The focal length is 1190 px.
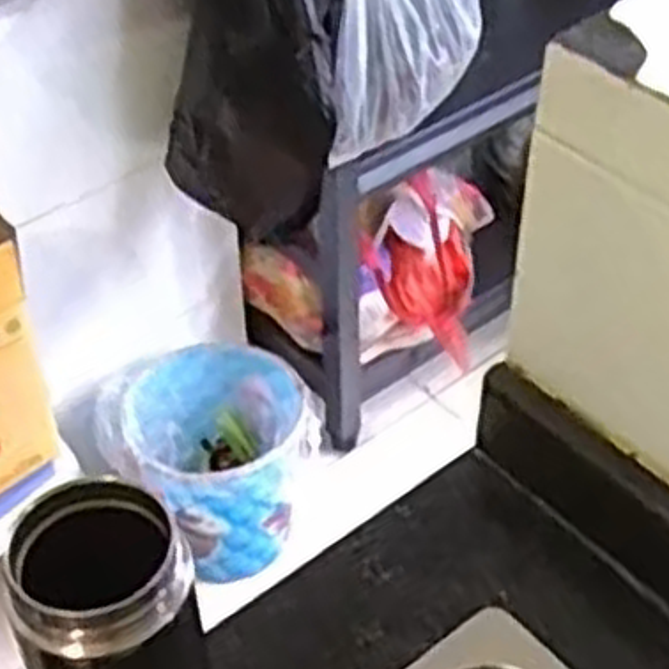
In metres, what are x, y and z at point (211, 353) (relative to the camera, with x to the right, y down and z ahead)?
(-0.155, 0.023, 1.502)

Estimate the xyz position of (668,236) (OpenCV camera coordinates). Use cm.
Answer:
(15.2, -4.5, 54.4)

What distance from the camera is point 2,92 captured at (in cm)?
119.8

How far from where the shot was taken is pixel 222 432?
157.0cm

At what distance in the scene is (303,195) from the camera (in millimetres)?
1250

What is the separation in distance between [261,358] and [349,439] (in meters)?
0.239

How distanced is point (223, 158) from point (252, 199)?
0.055 meters

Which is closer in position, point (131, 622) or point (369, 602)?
point (131, 622)

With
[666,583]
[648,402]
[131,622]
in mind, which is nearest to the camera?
[131,622]

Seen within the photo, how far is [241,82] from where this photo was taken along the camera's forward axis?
1281 mm

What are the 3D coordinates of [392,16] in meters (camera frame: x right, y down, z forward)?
(0.058, -0.321, 1.208)

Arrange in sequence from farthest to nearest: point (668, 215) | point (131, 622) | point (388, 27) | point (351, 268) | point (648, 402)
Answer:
point (351, 268)
point (388, 27)
point (648, 402)
point (668, 215)
point (131, 622)

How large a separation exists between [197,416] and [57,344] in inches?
7.87

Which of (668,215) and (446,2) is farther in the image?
(446,2)

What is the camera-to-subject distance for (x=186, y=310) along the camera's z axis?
1532 millimetres

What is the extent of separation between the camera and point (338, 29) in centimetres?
119.9

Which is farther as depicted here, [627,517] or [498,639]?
[627,517]

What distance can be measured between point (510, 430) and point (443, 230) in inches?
31.13

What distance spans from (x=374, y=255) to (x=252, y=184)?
286mm

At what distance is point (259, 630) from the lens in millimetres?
609

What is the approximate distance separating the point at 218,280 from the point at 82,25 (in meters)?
0.424

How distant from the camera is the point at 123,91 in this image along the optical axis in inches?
53.10

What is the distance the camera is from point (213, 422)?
153.6cm
